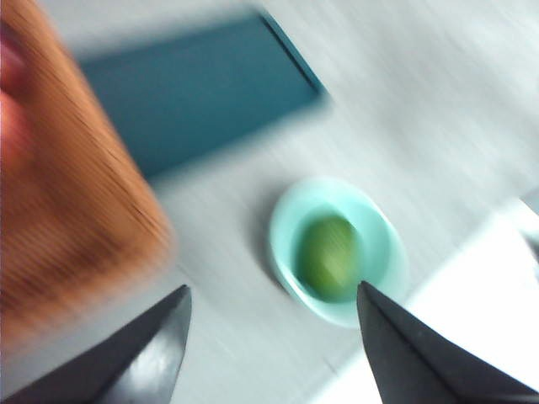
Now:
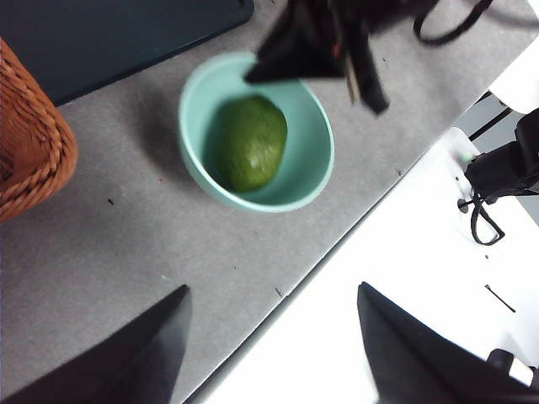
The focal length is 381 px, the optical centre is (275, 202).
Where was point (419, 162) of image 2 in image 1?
[480, 238]
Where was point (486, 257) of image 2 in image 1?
out of view
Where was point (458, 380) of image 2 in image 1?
on the gripper
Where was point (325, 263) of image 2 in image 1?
hidden
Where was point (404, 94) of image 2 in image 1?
[465, 167]
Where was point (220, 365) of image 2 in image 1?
out of view
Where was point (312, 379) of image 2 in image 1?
out of view
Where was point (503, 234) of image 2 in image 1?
out of view
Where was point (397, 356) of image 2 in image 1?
on the gripper
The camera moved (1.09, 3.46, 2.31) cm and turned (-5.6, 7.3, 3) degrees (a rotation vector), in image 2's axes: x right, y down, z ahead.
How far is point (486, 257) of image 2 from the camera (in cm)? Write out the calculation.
In image 1: out of view, so can't triangulate
Depth ≈ 48.1 cm
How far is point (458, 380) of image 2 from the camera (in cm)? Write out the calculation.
In image 1: it moves with the camera, so can't triangulate
Depth ≈ 7.0 cm
